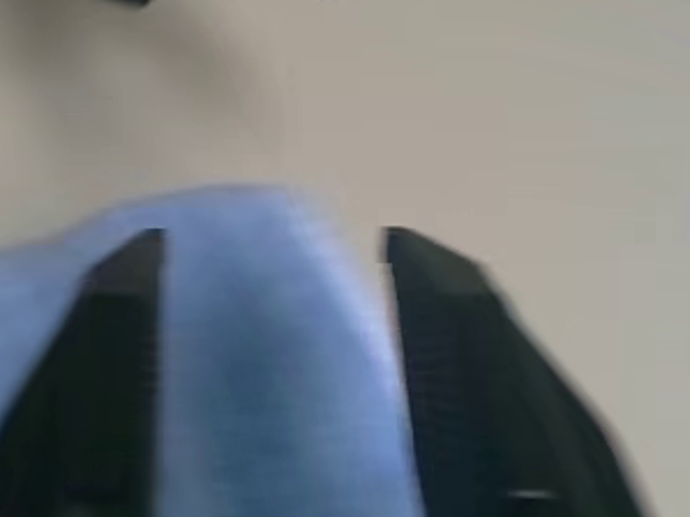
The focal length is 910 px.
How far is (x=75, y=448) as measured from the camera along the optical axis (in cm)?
8.6

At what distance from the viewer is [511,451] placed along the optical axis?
0.095 meters

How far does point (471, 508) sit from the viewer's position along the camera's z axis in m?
0.098

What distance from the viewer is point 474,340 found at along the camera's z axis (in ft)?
0.354

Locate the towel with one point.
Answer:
[261,416]
